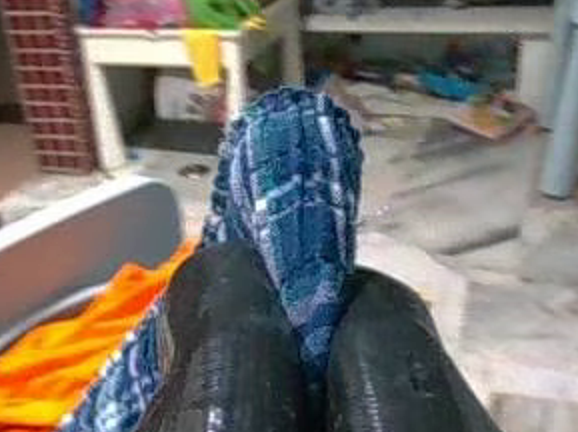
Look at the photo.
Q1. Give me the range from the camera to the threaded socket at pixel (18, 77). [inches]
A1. Threaded socket not visible.

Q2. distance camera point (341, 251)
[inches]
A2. 3.4

